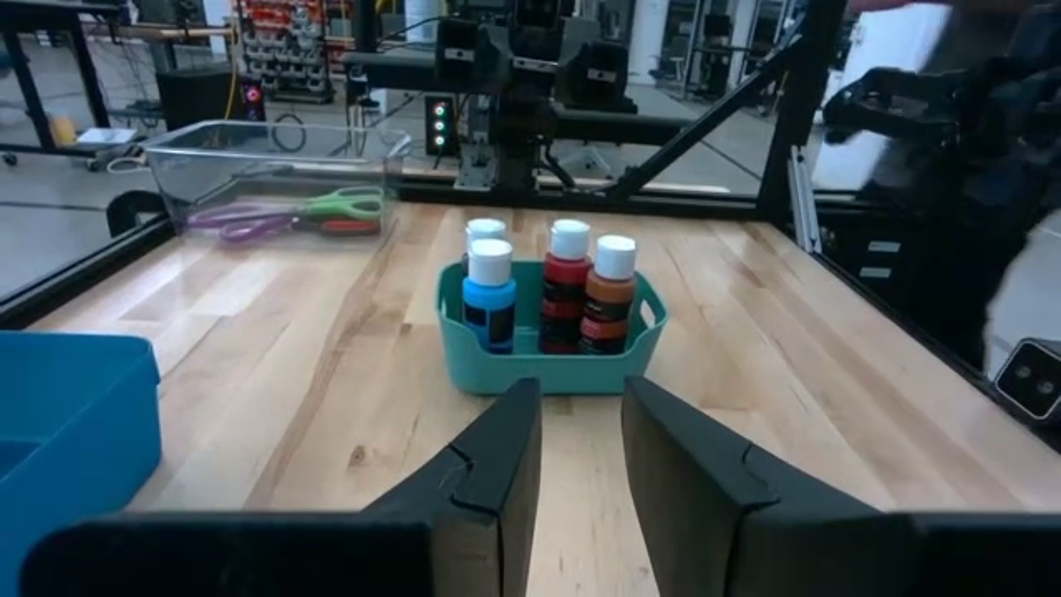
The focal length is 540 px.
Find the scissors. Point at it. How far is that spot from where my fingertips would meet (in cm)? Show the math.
Where the fingertips would meet: at (585, 397), depth ≈ 11.0 cm
Scissors: at (343, 213), depth ≈ 55.6 cm
Ahead = object depth − fingertip depth = 55.6 − 11.0 = 44.6 cm
Right of the fingertips ≈ -20.9 cm
Down from the fingertips ≈ -11.3 cm
Straight-line distance = √(ahead² + right² + down²) = √(44.6² + (-20.9)² + (-11.3)²) = 50.5 cm
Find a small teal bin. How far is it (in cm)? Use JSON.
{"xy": [78, 380], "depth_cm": 28.3}
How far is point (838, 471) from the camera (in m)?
0.320
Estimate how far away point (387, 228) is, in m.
0.604
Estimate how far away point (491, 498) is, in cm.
6.0
